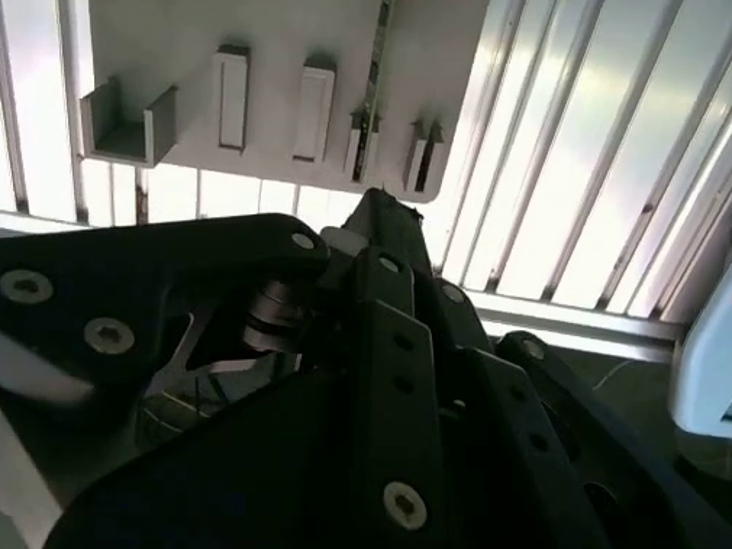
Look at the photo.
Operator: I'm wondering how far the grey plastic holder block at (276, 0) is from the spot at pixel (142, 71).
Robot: approx. 8.6 cm
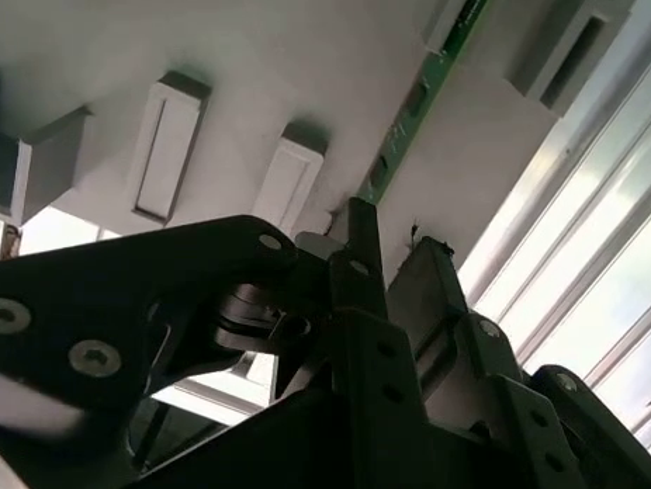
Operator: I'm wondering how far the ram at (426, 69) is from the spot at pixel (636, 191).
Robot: approx. 10.3 cm
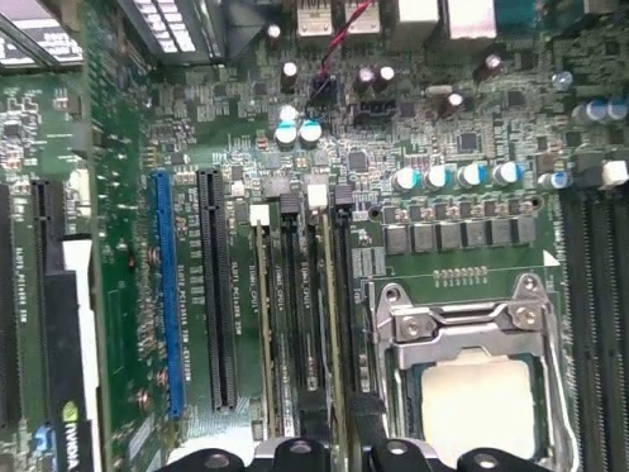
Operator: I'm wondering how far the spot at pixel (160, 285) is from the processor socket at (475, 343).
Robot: approx. 12.1 cm
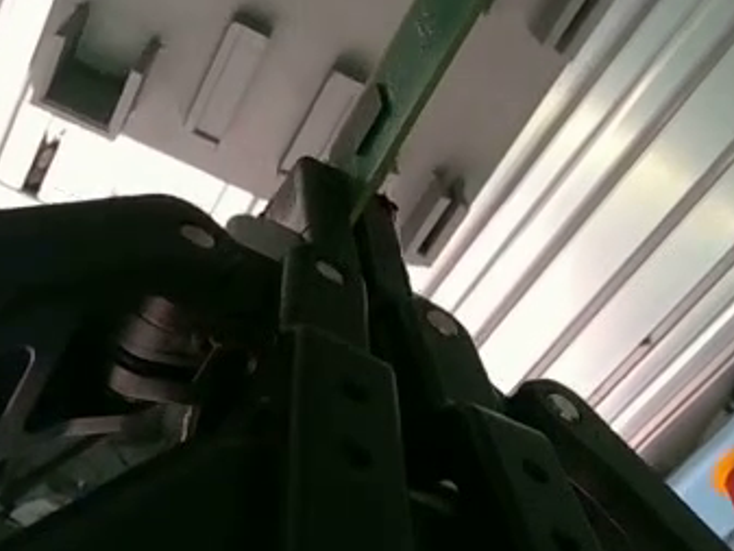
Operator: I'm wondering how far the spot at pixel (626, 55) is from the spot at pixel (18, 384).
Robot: approx. 35.1 cm
